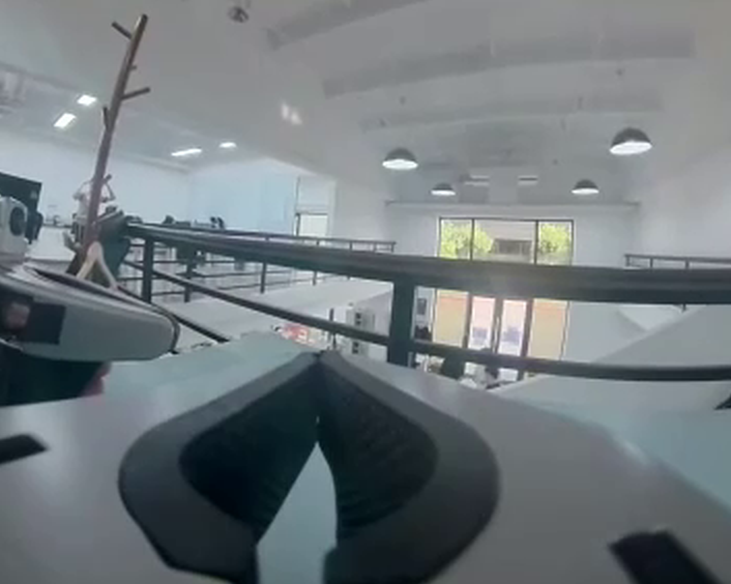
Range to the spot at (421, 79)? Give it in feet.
12.1ft

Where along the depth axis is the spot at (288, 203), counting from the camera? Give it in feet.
17.5ft

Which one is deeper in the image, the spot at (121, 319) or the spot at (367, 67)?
the spot at (367, 67)

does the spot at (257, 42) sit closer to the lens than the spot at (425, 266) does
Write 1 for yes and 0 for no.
0

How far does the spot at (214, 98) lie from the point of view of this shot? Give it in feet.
11.0ft

